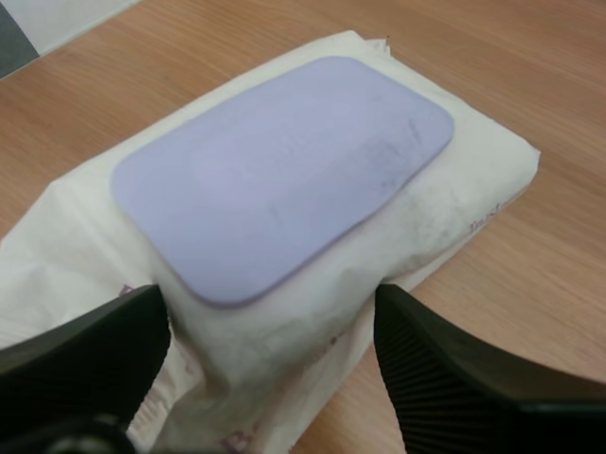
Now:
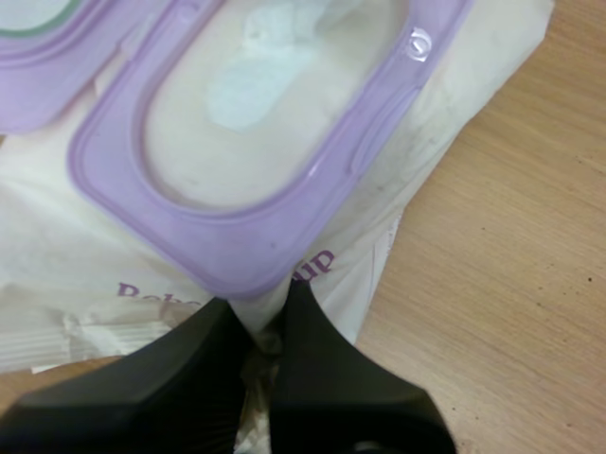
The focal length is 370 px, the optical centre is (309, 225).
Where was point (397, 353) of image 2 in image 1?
out of view
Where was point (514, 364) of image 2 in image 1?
out of view
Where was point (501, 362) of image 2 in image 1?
out of view
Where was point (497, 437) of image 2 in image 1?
out of view
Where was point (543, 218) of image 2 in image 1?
hidden
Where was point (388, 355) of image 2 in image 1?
out of view
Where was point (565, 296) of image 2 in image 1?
hidden
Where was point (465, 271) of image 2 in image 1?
hidden
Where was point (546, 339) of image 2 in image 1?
out of view
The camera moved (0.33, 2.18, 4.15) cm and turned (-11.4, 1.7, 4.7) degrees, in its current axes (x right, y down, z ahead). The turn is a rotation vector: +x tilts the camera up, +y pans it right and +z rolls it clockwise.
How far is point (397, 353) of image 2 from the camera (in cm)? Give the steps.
Same point in image 1: out of view, so can't triangulate
Depth by eye ≈ 12.1 cm
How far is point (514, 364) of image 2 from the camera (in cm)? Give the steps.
Same point in image 1: out of view, so can't triangulate
Depth by eye ≈ 12.3 cm
